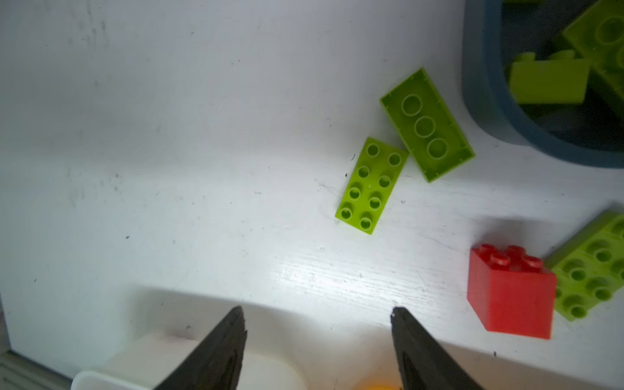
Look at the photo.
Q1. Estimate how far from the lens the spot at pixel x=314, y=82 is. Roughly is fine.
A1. 17 centimetres

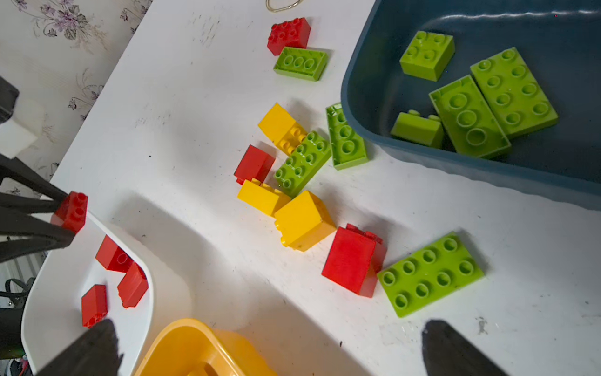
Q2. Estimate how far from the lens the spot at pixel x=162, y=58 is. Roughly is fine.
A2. 55 centimetres

